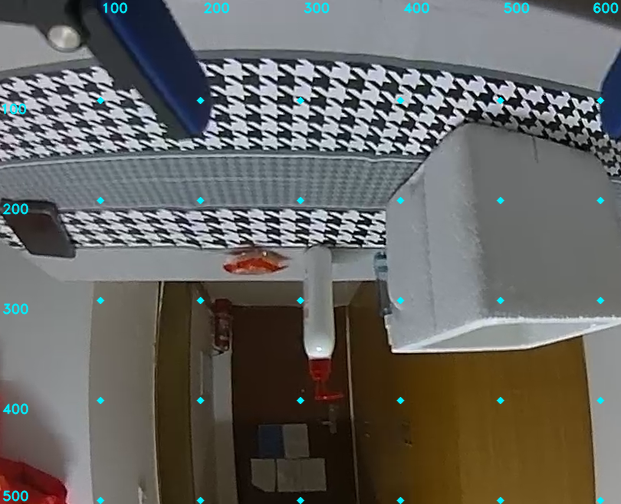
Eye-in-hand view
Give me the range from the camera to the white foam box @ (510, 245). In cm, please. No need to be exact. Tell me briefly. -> Around 32 centimetres.
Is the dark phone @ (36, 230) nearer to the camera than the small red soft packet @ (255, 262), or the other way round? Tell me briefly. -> The dark phone, it seems.
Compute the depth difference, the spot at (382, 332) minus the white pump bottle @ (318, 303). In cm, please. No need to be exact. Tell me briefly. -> by 222 centimetres
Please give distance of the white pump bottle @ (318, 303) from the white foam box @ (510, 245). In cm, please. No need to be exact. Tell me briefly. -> Approximately 32 centimetres.
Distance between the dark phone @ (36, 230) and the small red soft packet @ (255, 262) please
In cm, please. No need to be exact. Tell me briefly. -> Close to 30 centimetres.
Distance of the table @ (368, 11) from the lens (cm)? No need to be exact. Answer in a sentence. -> That's 25 centimetres.
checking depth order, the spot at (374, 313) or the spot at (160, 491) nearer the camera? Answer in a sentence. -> I'd say the spot at (160, 491).
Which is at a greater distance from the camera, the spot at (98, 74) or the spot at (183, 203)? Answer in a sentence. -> The spot at (183, 203) is deeper.
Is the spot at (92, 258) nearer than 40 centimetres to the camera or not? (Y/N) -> N
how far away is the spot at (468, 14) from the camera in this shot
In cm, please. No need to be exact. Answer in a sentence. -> That's 24 centimetres.
